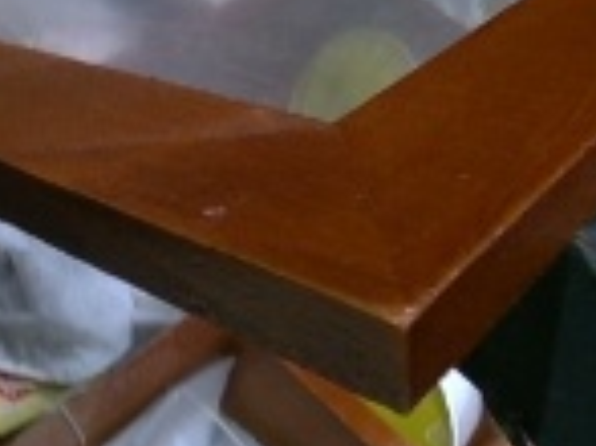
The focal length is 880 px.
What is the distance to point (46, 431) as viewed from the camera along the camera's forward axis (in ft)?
0.511

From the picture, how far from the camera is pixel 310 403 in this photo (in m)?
0.178

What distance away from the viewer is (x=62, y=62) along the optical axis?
117mm

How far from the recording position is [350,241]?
0.074m

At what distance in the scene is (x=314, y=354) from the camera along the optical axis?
0.241 feet

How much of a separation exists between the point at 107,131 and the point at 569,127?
0.045 meters

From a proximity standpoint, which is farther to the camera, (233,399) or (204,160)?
(233,399)

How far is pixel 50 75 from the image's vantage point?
11.1 cm

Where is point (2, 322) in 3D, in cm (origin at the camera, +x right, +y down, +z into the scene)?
(-5.9, 2.0, 17.0)

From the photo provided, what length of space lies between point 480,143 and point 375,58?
1.22 inches

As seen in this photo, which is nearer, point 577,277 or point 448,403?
point 577,277

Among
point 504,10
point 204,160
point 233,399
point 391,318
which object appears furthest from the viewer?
point 233,399

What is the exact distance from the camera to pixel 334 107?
0.328 feet

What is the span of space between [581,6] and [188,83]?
50mm

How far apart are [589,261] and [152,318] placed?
4.43 inches

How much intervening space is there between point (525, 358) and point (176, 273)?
34mm

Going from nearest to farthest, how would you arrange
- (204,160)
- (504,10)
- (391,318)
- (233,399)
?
(391,318), (204,160), (504,10), (233,399)

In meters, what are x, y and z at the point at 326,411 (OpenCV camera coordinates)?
(0.005, 0.037, 0.177)

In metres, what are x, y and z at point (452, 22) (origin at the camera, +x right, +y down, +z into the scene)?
(0.020, -0.027, 0.122)

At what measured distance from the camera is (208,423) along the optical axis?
178 millimetres

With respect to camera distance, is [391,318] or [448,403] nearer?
[391,318]

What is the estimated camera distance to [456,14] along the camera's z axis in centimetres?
12.6
